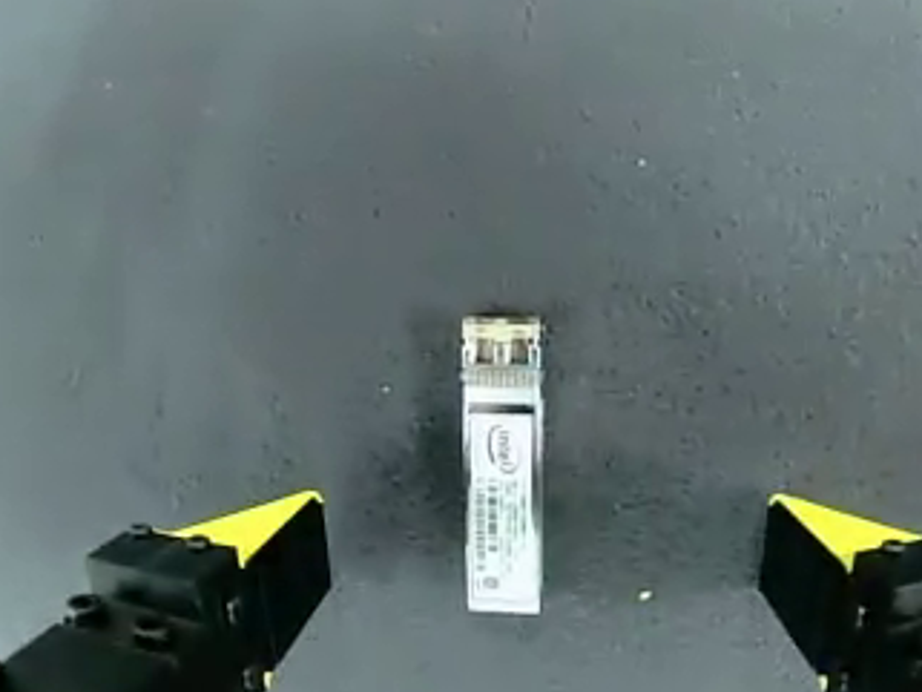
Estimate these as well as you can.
I'm about to grab the optical module. How wide is it? 1.4 centimetres
Tell me how far into the scene the optical module sits, measured from the camera. 10.3 centimetres
